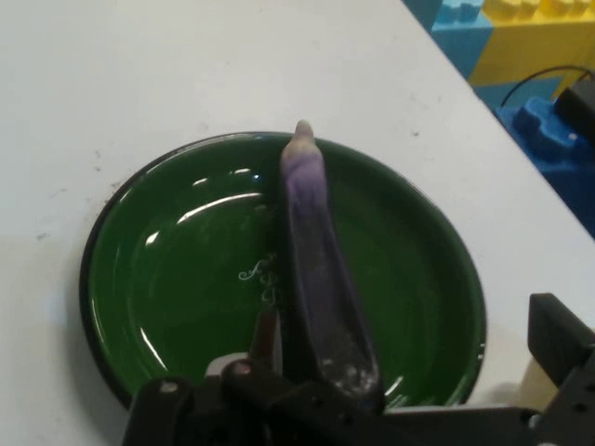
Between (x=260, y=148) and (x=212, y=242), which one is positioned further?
(x=260, y=148)

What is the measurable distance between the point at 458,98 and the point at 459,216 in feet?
0.484

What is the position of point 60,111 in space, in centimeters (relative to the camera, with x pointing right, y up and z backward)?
(-16.9, 7.9, -40.5)

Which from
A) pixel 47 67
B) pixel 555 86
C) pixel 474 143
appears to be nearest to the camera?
pixel 47 67

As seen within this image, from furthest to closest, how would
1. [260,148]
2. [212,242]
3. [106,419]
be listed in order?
1. [260,148]
2. [212,242]
3. [106,419]

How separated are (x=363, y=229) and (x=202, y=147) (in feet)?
0.394

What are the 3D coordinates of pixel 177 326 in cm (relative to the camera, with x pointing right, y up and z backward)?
(-6.7, -5.8, -31.2)

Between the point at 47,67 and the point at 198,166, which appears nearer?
the point at 198,166

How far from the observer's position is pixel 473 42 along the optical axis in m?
1.145

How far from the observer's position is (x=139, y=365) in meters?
0.279

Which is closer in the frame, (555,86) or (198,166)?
(198,166)

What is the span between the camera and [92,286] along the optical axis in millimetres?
286

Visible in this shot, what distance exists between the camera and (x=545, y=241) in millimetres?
417

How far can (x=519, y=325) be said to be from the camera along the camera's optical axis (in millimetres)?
363

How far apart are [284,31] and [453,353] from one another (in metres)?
0.347

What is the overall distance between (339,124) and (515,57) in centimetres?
93.2

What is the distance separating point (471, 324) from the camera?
318 mm

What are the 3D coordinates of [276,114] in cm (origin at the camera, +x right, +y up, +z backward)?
(-1.7, 8.6, -45.0)

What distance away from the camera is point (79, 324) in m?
0.305

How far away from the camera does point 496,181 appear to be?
44.8cm

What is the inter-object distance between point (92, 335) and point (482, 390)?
216 millimetres

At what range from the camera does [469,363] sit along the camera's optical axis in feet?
0.983

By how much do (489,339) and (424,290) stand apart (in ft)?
0.164
